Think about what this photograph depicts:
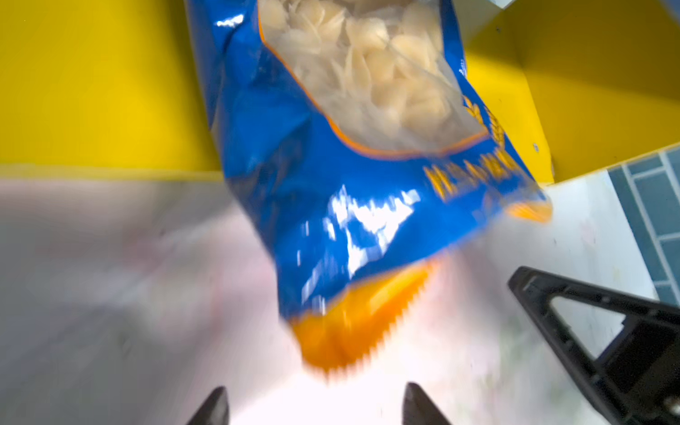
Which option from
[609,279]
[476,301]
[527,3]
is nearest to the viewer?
[476,301]

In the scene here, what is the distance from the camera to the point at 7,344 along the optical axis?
88mm

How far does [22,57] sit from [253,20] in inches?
3.27

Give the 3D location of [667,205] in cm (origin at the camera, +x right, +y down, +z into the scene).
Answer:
(48.3, -0.9, 50.1)

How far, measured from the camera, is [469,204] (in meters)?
0.116

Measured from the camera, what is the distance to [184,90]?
13.3 centimetres

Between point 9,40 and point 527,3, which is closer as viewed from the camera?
point 9,40

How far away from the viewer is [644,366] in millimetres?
151

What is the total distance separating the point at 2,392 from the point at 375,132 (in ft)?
0.478

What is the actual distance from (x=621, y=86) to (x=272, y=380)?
0.373 m

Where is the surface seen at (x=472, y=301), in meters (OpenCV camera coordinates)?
(0.094, 0.061, 0.227)

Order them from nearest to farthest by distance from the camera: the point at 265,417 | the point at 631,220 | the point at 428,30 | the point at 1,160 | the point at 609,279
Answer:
the point at 1,160 < the point at 265,417 < the point at 428,30 < the point at 609,279 < the point at 631,220

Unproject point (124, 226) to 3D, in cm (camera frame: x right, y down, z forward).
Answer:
(-8.6, 0.5, 11.5)

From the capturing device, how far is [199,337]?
120mm

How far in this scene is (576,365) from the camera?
159mm

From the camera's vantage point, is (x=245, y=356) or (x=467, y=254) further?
(x=467, y=254)

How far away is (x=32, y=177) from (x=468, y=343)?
246 millimetres

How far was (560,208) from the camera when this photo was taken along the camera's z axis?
35.5 centimetres

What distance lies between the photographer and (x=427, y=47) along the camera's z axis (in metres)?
0.166

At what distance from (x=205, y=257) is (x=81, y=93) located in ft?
0.246

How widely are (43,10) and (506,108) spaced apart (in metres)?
0.343

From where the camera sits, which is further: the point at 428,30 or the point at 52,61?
the point at 428,30

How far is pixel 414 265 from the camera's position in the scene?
95mm
